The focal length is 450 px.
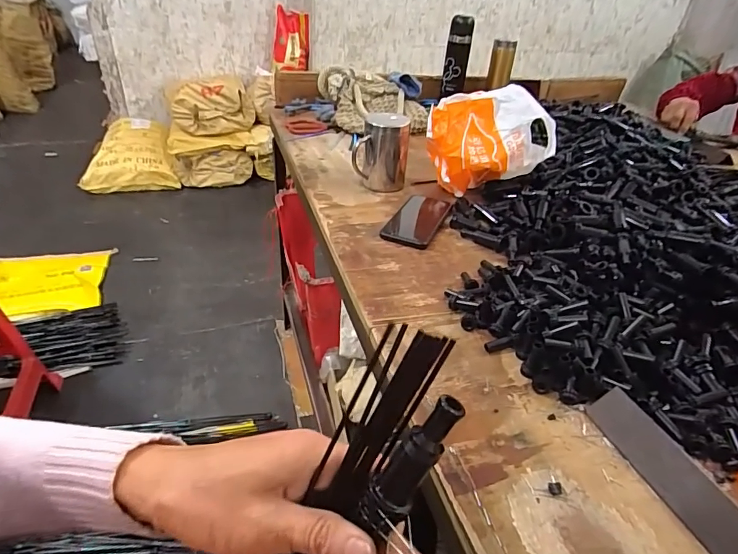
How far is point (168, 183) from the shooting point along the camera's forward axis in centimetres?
221.7

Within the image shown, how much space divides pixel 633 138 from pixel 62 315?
5.404 ft

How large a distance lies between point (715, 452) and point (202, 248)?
5.719ft

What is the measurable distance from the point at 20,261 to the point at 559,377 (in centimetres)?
193.3

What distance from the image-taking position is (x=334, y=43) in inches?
91.79

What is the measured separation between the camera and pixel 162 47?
2.323 m

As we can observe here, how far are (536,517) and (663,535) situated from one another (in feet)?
0.305

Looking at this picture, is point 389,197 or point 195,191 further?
point 195,191

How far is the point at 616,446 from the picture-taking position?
15.63 inches

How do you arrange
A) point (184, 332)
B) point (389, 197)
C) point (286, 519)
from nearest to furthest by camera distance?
1. point (286, 519)
2. point (389, 197)
3. point (184, 332)

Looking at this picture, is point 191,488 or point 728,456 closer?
point 191,488

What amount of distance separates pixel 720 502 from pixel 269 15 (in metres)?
2.653

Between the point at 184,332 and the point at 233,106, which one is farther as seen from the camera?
the point at 233,106

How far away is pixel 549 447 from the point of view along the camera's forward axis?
39.5 cm

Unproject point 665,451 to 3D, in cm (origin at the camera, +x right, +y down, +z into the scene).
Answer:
(24.5, 14.4, 37.4)

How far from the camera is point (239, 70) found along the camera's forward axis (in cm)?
247.0

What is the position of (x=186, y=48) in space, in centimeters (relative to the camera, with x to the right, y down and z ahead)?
(-97.6, -122.3, 242.1)

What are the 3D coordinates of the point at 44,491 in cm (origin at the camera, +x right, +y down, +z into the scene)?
(-18.2, 12.0, 25.4)

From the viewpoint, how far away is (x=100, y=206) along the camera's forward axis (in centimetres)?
214.5

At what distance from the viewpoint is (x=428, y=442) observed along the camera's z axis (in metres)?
0.211

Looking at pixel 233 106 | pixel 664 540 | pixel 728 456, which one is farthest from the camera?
pixel 233 106

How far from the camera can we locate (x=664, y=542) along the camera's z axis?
33.3 cm

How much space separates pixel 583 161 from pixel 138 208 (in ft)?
6.731
